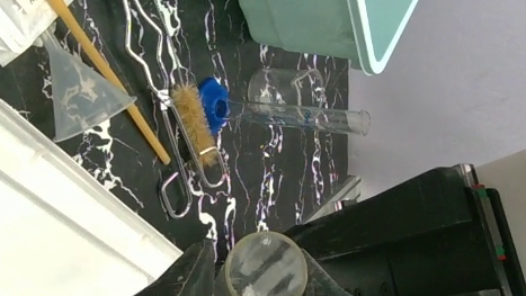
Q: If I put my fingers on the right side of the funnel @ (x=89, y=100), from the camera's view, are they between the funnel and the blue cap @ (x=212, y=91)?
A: yes
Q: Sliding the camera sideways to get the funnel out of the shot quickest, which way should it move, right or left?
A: right
